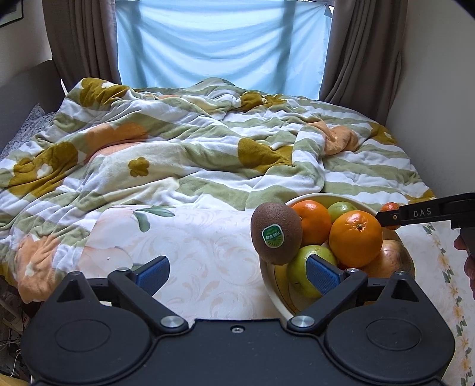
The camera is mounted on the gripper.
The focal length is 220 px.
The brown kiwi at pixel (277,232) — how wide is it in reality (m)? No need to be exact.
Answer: 0.05 m
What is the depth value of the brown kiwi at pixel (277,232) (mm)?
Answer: 191 mm
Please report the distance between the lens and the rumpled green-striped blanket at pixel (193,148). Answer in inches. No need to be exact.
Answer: 25 in
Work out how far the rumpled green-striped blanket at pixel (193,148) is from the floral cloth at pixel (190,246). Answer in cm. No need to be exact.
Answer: 44 cm
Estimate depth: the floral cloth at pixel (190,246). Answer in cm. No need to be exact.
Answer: 26 cm
